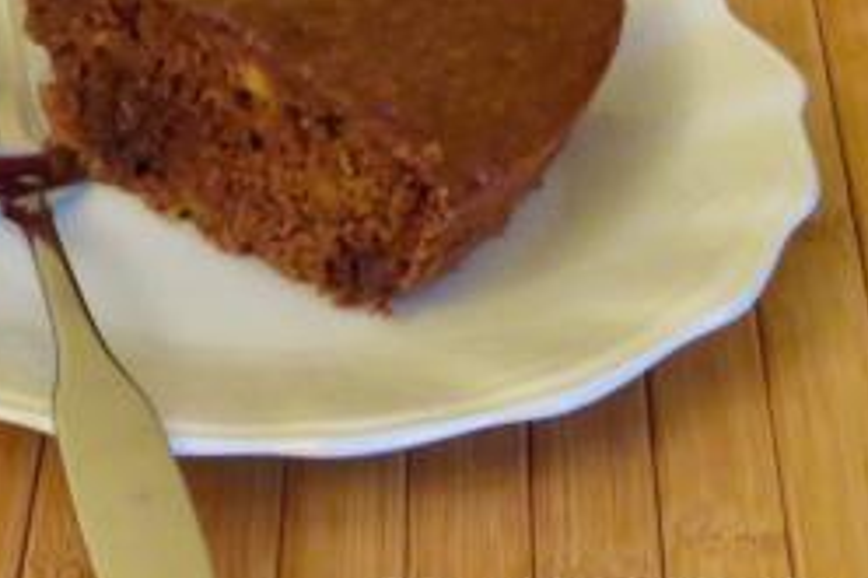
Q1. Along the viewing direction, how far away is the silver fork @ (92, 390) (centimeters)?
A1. Maybe 48.6 centimetres.

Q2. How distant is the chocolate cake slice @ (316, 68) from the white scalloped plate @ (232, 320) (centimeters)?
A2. Somewhere around 4.4 centimetres.

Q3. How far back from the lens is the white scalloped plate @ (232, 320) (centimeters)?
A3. 51.4 centimetres, roughly.

